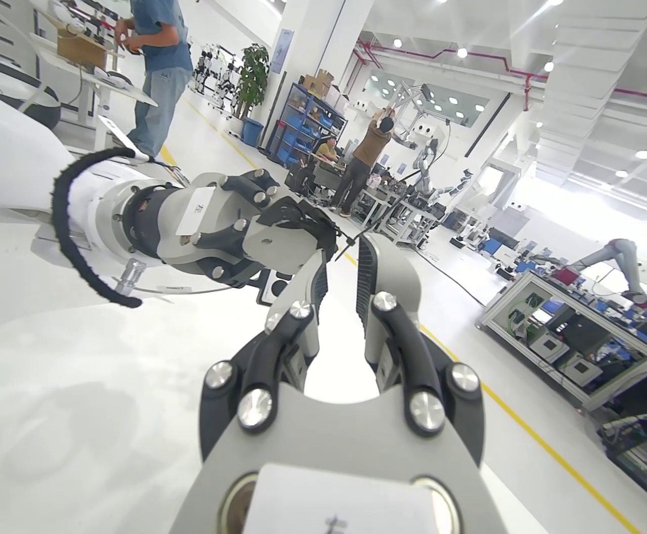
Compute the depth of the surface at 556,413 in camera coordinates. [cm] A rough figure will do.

It's roughly 211 cm from the lens.

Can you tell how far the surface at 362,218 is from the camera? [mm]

Its depth is about 4355 mm.

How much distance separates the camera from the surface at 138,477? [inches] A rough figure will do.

Maybe 9 in.

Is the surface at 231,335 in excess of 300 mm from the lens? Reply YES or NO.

YES

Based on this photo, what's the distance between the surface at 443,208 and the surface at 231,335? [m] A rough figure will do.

About 4.60 m, straight-line.

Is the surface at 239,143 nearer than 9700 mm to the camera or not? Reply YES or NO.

YES

